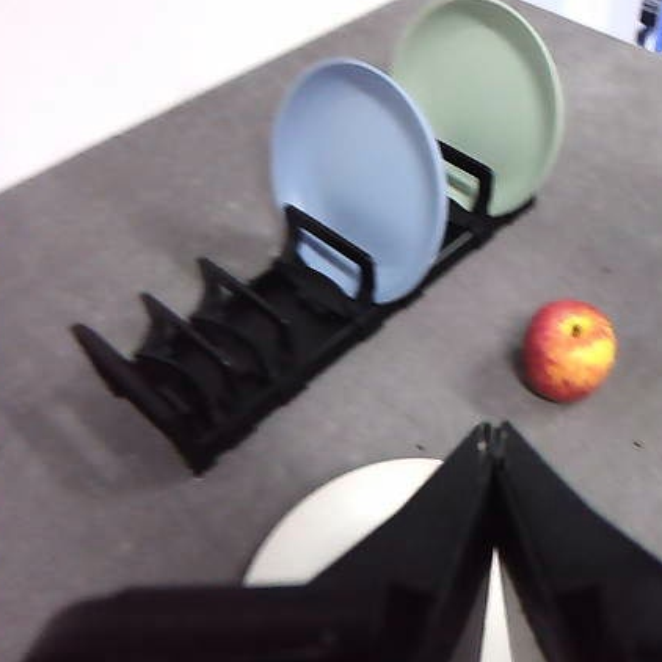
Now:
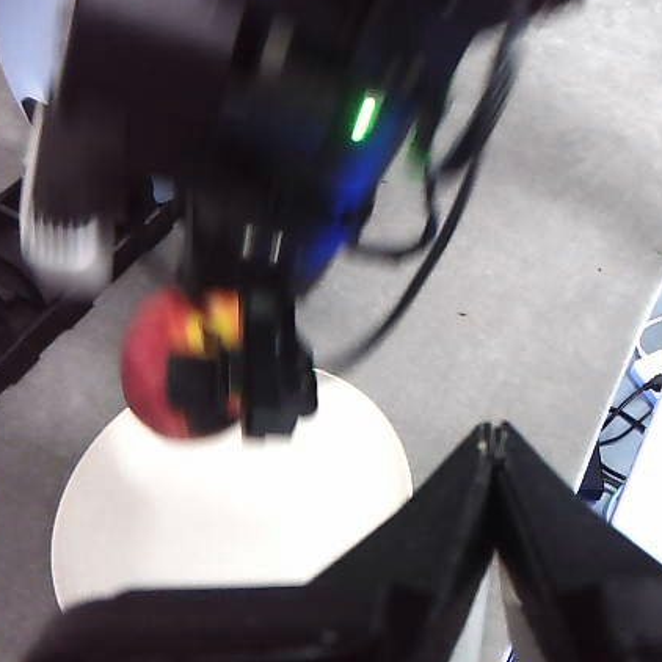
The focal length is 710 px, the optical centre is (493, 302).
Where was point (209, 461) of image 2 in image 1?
hidden
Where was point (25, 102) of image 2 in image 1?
[284, 206]
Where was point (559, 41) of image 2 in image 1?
out of view
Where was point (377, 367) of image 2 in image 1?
hidden
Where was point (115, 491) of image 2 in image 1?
[298, 564]
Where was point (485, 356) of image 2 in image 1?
[657, 493]
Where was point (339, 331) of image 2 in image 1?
hidden
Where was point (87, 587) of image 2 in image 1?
hidden
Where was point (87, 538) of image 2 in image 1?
hidden
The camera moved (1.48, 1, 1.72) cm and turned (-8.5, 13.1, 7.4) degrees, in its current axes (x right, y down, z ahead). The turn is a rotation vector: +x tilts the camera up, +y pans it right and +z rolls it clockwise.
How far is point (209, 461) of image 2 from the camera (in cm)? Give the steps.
Same point in image 1: hidden, so can't triangulate
Estimated depth ≈ 45.7 cm
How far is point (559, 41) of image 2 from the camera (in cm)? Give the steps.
Same point in image 1: out of view, so can't triangulate
Estimated depth ≈ 75.2 cm
